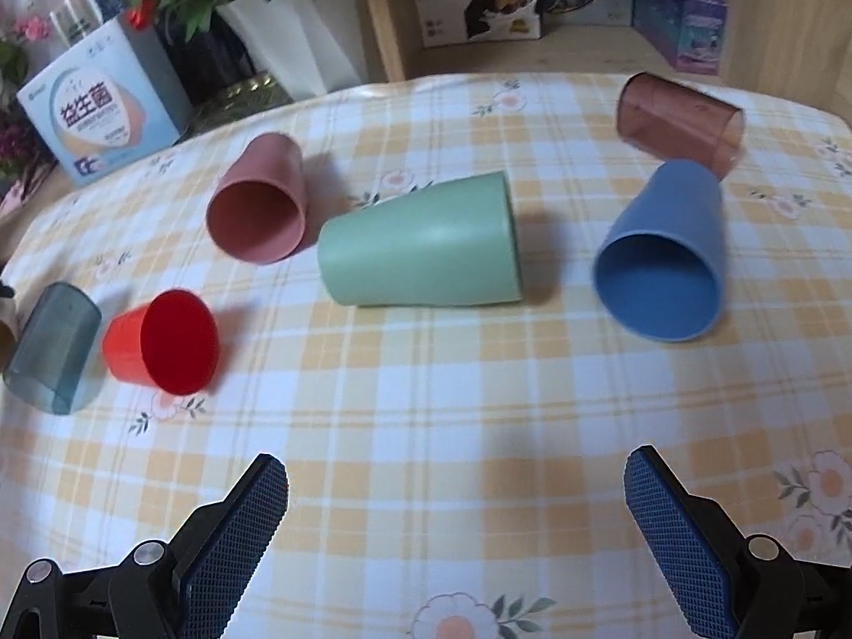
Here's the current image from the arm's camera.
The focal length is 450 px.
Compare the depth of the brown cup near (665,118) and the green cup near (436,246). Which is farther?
The brown cup, by depth.
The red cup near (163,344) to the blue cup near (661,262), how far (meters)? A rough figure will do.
Close to 0.30 meters.
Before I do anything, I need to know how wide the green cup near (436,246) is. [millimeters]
My estimate is 60 millimeters.
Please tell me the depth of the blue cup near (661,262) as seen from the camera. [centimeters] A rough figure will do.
25 centimeters.
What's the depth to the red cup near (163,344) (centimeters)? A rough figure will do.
The camera is 23 centimeters from the red cup near (163,344).
